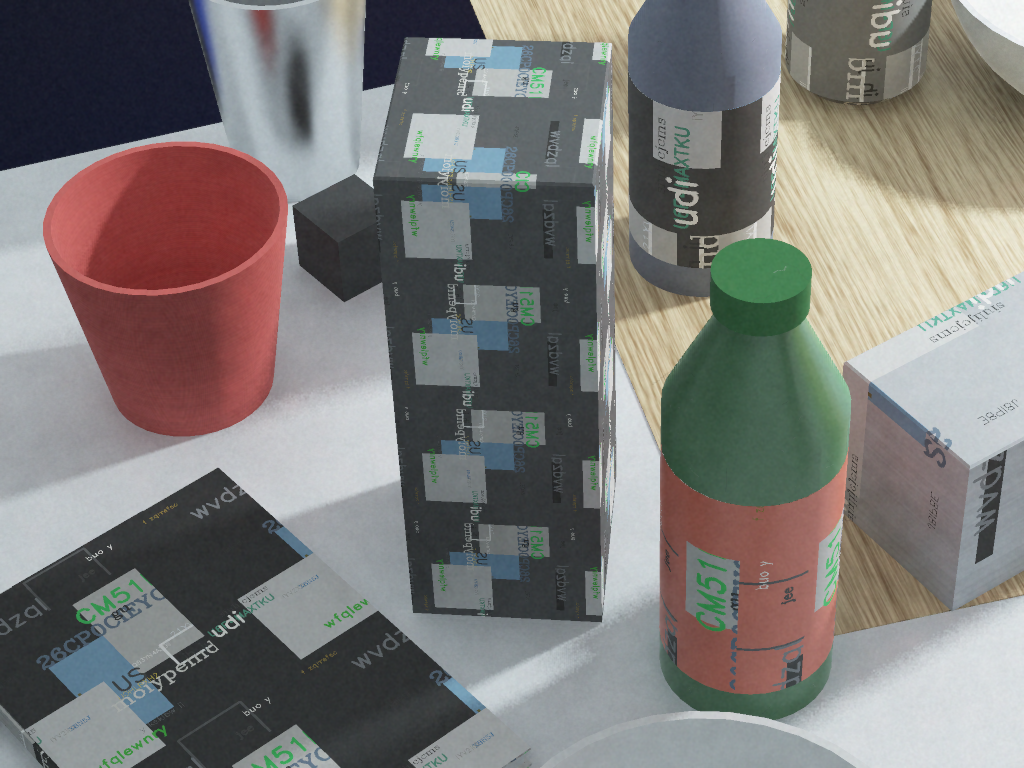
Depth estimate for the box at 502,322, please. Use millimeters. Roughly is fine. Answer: Around 781 mm
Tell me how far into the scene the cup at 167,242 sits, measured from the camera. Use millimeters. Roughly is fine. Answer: Around 969 mm
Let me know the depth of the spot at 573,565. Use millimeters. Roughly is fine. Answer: Around 853 mm
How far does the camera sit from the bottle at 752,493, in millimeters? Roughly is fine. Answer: Around 762 mm
